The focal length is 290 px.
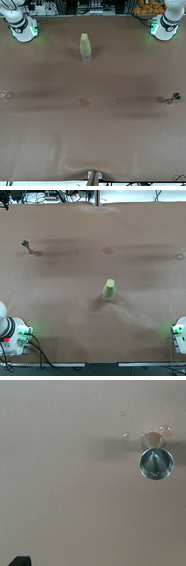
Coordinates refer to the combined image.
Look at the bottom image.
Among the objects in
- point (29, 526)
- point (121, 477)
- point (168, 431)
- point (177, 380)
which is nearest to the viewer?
point (177, 380)

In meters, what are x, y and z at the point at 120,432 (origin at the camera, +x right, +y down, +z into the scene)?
(0.048, -0.072, 0.506)

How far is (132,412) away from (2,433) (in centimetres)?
23.7

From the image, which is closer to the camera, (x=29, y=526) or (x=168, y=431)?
(x=168, y=431)

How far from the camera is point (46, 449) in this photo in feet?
1.77

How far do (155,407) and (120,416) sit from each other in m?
0.06

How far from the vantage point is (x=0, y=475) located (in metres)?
0.57

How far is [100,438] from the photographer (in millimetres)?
515

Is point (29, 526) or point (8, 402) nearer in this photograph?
point (8, 402)

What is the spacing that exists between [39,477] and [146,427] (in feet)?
0.72

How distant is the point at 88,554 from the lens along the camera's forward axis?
0.61 m

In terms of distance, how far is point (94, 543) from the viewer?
59.5 cm

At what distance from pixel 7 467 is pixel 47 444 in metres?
0.09

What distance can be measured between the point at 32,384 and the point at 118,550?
14.01 inches

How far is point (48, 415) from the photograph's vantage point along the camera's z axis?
0.52 meters

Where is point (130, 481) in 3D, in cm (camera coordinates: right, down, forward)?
(7.1, 1.6, 53.5)

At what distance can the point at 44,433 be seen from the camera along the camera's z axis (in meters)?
0.53

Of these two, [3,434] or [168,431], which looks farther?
[3,434]

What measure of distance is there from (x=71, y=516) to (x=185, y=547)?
0.775ft

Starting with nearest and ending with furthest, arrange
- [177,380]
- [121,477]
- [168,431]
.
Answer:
[177,380] → [168,431] → [121,477]

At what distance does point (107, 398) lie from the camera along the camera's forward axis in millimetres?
489

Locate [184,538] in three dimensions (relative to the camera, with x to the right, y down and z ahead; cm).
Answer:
(18.3, 13.2, 56.0)

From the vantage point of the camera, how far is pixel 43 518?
592 mm
